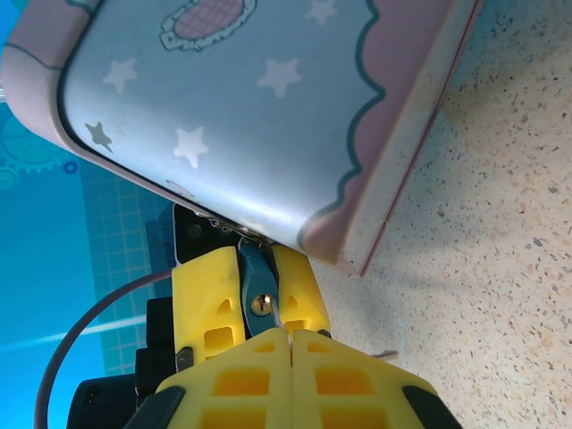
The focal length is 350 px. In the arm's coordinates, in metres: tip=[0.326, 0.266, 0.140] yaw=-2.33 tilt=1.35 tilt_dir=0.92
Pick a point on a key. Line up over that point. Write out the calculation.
Key: pixel (278, 316)
Going straight down, the gripper lands: right of the picture
Gap right in the picture ≈ -0.022 m
Gap up in the picture ≈ -0.011 m
Picture right, in the arm's axes = (cos(yaw), sin(yaw)) = (cos(-2.33), sin(-2.33)) = (-0.688, -0.725)
Picture up, in the arm's axes = (-sin(yaw), cos(yaw)) = (0.725, -0.688)
Move = gap right × picture right + gap up × picture up = -0.022 × (-0.688, -0.725) + (-0.011) × (0.725, -0.688) = (0.007, 0.024) m
Target = tip + move = (0.326, 0.266) + (0.007, 0.024) = (0.333, 0.290) m
Length of the move = √(0.007² + 0.024²) = 0.025 m
Already lined up (within 0.02 m)? 0.025 ≥ 0.02, so no
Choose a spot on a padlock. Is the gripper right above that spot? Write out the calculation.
Padlock: pixel (255, 280)
Going straight down, the gripper lands: right of the picture
Gap right in the picture ≈ -0.028 m
Gap up in the picture ≈ 0.001 m
Picture right, in the arm's axes = (cos(yaw), sin(yaw)) = (cos(-2.33), sin(-2.33)) = (-0.688, -0.725)
Picture up, in the arm's axes = (-sin(yaw), cos(yaw)) = (0.725, -0.688)
Move = gap right × picture right + gap up × picture up = -0.028 × (-0.688, -0.725) + 0.001 × (0.725, -0.688) = (0.020, 0.020) m
Target = tip + move = (0.326, 0.266) + (0.020, 0.020) = (0.346, 0.286) m
Length of the move = √(0.020² + 0.020²) = 0.028 m
Lined up (within 0.02 m)? 0.028 ≥ 0.02, so no
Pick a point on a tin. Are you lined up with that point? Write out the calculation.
Tin: pixel (268, 89)
Going straight down, the gripper lands: right of the picture
Gap right in the picture ≈ 0.002 m
Gap up in the picture ≈ 0.067 m
Picture right, in the arm's axes = (cos(yaw), sin(yaw)) = (cos(-2.33), sin(-2.33)) = (-0.688, -0.725)
Picture up, in the arm's axes = (-sin(yaw), cos(yaw)) = (0.725, -0.688)
Move = gap right × picture right + gap up × picture up = 0.002 × (-0.688, -0.725) + 0.067 × (0.725, -0.688) = (0.047, -0.048) m
Target = tip + move = (0.326, 0.266) + (0.047, -0.048) = (0.373, 0.218) m
Length of the move = √(0.047² + (-0.048)²) = 0.067 m
Lined up (within 0.02 m)? 0.067 ≥ 0.02, so no
